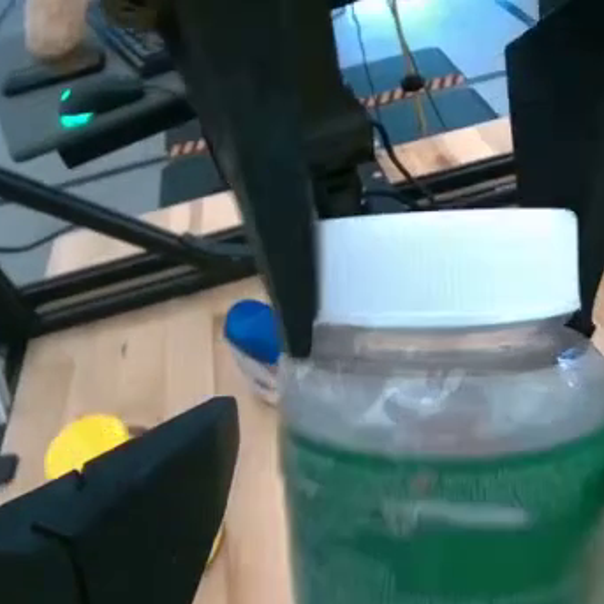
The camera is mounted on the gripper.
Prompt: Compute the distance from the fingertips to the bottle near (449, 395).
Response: Approx. 0.9 inches

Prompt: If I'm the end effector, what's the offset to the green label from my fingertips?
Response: 0.0 inches right; 0.3 inches down; 1.1 inches back

